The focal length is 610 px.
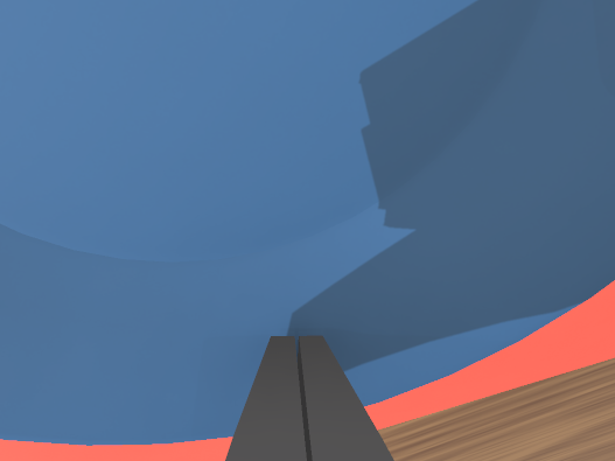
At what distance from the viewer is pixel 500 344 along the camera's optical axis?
0.505 feet

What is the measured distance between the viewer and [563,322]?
0.197m

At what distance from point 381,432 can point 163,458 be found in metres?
0.078

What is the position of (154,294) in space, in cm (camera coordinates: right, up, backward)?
(-3.6, -1.5, -14.1)

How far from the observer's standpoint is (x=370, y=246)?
0.475ft

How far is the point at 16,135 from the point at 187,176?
0.033 meters

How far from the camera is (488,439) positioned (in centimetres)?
24.6

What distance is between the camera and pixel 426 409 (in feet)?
0.719

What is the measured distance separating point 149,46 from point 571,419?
22.1 centimetres

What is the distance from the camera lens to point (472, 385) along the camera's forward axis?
21.4 cm

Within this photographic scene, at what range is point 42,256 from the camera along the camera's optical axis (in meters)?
0.129

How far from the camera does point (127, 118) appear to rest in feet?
0.367

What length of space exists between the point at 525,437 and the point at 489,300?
0.129 metres

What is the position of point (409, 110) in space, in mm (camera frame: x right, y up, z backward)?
(20, 24, -124)
